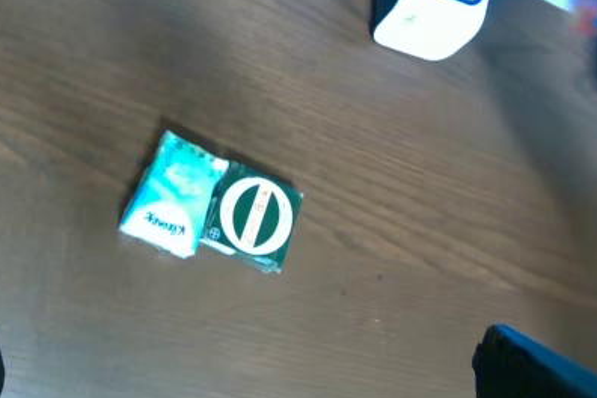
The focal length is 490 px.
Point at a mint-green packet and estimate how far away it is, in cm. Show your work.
Pixel: (165, 216)
Edges: (154, 244), (197, 146)
Size in pixels = √((197 - 154)² + (244 - 146)²) = 107 px
Physical size ≈ 7.3 cm
Distance from the camera = focal length × physical size / size in pixels = 490 × 7.3 / 107 = 33.4 cm
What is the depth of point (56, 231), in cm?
33.1
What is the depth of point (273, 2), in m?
0.435
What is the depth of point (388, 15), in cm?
43.3
